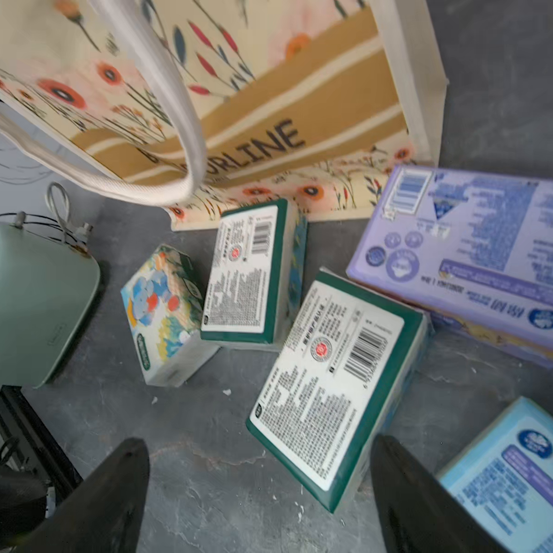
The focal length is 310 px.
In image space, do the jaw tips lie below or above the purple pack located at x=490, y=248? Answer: The jaw tips appear below the purple pack located at x=490, y=248 in the frame.
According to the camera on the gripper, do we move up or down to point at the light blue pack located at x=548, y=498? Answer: Needs to go down.
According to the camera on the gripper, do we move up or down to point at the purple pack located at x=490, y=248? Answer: Needs to go up.
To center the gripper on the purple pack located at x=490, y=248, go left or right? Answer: Right, judging by the image.
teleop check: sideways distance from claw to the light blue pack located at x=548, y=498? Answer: 14.1 cm to the right or so.
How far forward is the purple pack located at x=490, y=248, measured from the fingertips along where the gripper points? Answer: Approximately 12.2 cm.
